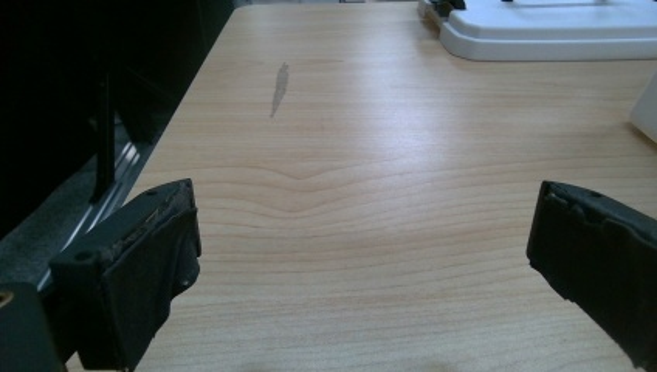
Depth ordering question: the spot at pixel x=399, y=225 in front of the spot at pixel x=368, y=56 relative to the camera? (Y/N)
=> Y
Which one's further back, the spot at pixel x=434, y=217 or the spot at pixel x=310, y=96?
=> That would be the spot at pixel x=310, y=96.
Compute the depth of the spot at pixel x=188, y=298 in camera coordinates. (Unit: cm)
=> It's about 12.6 cm away.
closer to camera: the spot at pixel x=614, y=183 or the spot at pixel x=600, y=90?
=> I'd say the spot at pixel x=614, y=183.
The spot at pixel x=600, y=90 and the spot at pixel x=399, y=225: distance? (Unit: cm)
=> I'd say 21.6 cm.
